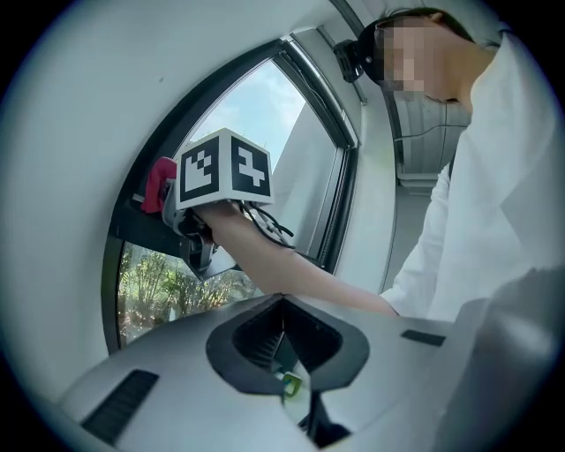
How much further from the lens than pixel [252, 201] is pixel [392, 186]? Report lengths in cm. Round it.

42 cm

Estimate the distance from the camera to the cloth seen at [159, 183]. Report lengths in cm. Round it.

16 cm

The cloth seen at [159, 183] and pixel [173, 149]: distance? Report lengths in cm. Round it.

8 cm

